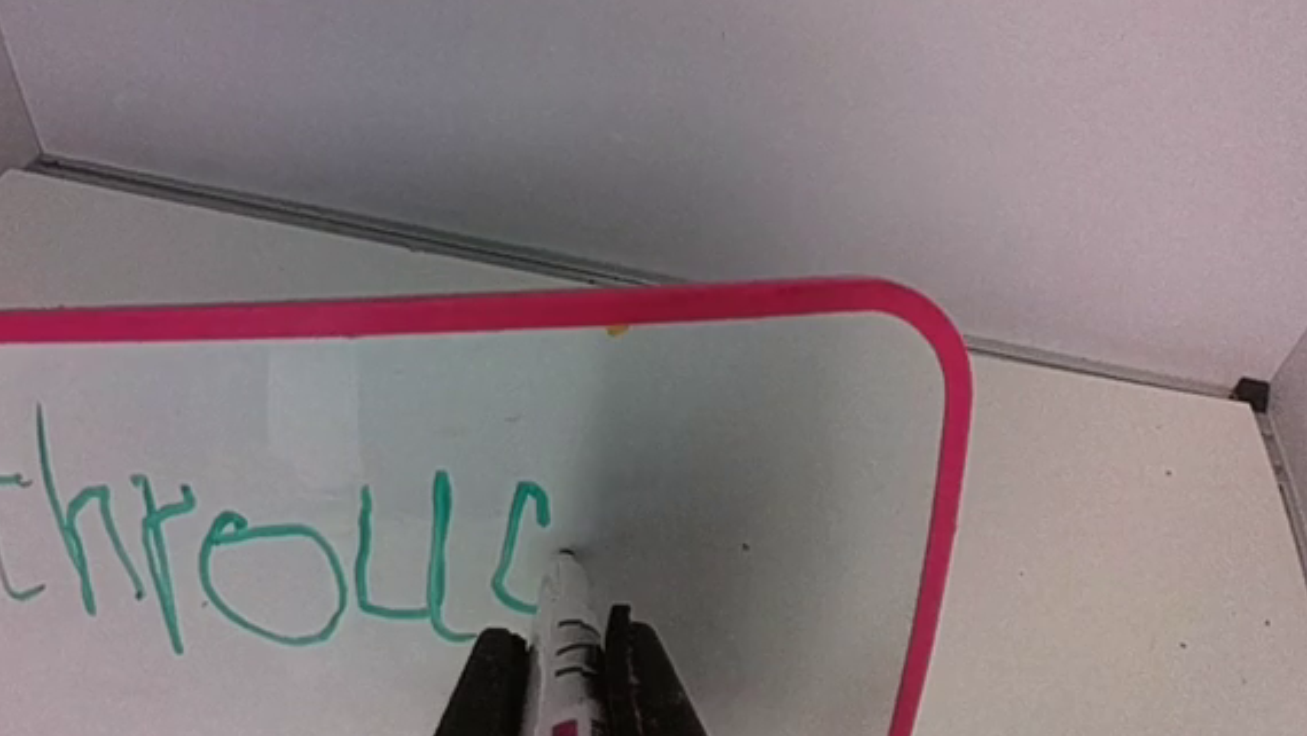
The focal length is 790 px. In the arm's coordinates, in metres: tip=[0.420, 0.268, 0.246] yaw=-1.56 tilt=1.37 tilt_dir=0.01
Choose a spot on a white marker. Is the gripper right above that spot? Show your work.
White marker: pixel (569, 677)
Spot straight below the gripper: (578, 660)
Gap right in the image ≈ -0.001 m
Gap up in the image ≈ -0.008 m
Image right, in the arm's axes = (cos(yaw), sin(yaw)) = (cos(-1.56), sin(-1.56)) = (0.011, -1.000)
Image up, in the arm's axes = (-sin(yaw), cos(yaw)) = (1.000, 0.011)
Move = gap right * image right + gap up * image up = -0.001 * (0.011, -1.000) + (-0.008) * (1.000, 0.011) = (-0.008, 0.001) m
Target = tip + move = (0.420, 0.268) + (-0.008, 0.001) = (0.412, 0.269) m
Length of the move = sqrt((-0.008)^2 + 0.001^2) = 0.008 m
Lined up (within 0.02 m)? 0.008 < 0.02, so yes
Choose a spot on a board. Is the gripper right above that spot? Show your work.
Board: pixel (764, 468)
Spot straight below the gripper: (578, 660)
Gap right in the image ≈ 0.037 m
Gap up in the image ≈ 0.047 m
Image right, in the arm's axes = (cos(yaw), sin(yaw)) = (cos(-1.56), sin(-1.56)) = (0.011, -1.000)
Image up, in the arm's axes = (-sin(yaw), cos(yaw)) = (1.000, 0.011)
Move = gap right * image right + gap up * image up = 0.037 * (0.011, -1.000) + 0.047 * (1.000, 0.011) = (0.047, -0.036) m
Target = tip + move = (0.420, 0.268) + (0.047, -0.036) = (0.467, 0.232) m
Length of the move = sqrt(0.047^2 + (-0.036)^2) = 0.059 m
Lined up (within 0.02 m)? 0.059 >= 0.02, so no
